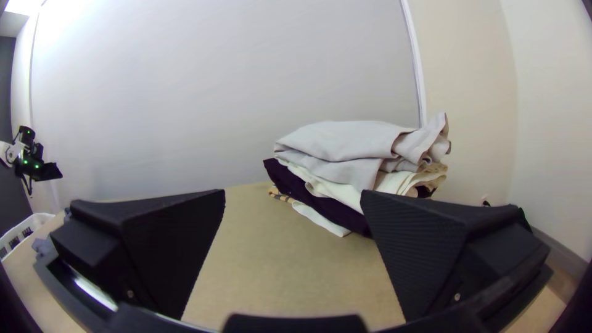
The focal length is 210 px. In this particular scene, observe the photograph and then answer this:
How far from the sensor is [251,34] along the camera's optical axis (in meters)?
0.569

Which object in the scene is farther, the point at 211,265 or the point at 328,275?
the point at 211,265

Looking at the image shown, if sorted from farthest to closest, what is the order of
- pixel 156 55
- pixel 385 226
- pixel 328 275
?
pixel 156 55 > pixel 328 275 > pixel 385 226

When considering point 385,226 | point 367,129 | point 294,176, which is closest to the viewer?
point 385,226

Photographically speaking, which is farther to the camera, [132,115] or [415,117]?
[415,117]

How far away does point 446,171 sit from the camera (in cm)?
25.0

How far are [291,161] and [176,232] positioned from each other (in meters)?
0.356

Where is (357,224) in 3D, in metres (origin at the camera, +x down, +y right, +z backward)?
(0.104, 0.076, -0.243)

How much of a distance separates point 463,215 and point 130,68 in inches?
32.82

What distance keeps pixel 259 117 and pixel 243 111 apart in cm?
5.3

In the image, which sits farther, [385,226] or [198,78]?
[198,78]

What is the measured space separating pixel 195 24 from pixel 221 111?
0.988 feet

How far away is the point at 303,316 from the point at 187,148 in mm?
593

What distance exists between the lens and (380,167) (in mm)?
248

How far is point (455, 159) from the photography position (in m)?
0.541

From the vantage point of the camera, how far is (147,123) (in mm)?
580

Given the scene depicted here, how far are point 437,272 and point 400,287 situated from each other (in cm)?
2.5

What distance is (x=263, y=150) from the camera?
63.9 centimetres

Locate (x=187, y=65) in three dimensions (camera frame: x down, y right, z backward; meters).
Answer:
(-0.236, -0.337, -0.561)

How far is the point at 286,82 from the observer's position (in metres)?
0.610

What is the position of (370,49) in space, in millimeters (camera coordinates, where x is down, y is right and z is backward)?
(-304, 242, -620)

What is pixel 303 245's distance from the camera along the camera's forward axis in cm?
28.4

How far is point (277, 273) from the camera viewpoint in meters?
0.233
